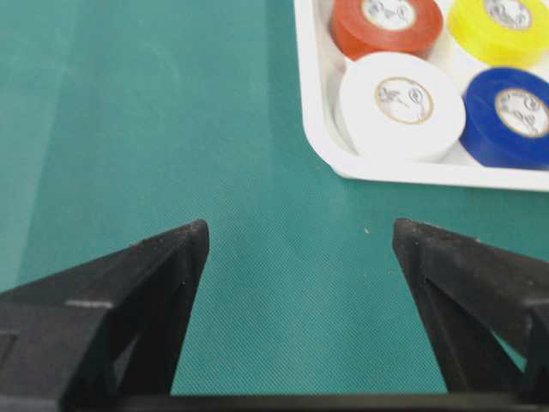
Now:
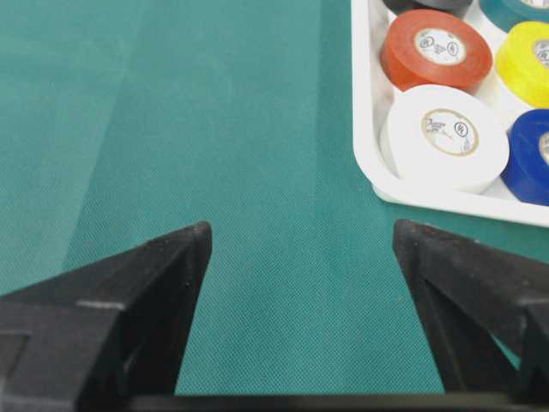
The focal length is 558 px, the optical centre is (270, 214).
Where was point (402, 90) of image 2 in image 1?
[354, 60]
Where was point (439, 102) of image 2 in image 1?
[392, 70]
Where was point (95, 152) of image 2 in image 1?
[41, 156]
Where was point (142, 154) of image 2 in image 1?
[91, 153]
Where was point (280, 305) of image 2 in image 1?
[244, 294]
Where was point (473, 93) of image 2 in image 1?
[426, 57]
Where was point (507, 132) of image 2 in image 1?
[462, 94]
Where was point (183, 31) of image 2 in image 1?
[123, 19]
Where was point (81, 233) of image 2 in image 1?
[34, 242]
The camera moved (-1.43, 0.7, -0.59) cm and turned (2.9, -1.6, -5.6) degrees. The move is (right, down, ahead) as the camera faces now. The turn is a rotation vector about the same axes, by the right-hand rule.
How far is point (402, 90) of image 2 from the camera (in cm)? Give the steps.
In image 1: (354, 60)
Lens distortion: small
Corrected for the turn = (354, 60) rotated by (-2.9, 1.6, 5.6) degrees = (382, 99)
Parallax in x = 382 - 402 = -20 px
Pixels from centre = 382 - 270 = 112 px
Depth = (focal length * move right - pixels from centre * move ahead) / parallax = (558 * (-1.43) - 112 * (-0.59)) / (-20) = (-797.94 - (-66.08)) / (-20) = -731.86 / (-20) = 36.6 cm
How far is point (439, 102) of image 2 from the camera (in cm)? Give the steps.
In image 1: (392, 70)
Lens distortion: small
Corrected for the turn = (392, 70) rotated by (-2.9, 1.6, 5.6) degrees = (419, 112)
Parallax in x = 419 - 439 = -20 px
Pixels from centre = 419 - 270 = 149 px
Depth = (focal length * move right - pixels from centre * move ahead) / parallax = (558 * (-1.43) - 149 * (-0.59)) / (-20) = (-797.94 - (-87.91)) / (-20) = -710.03 / (-20) = 35.5 cm
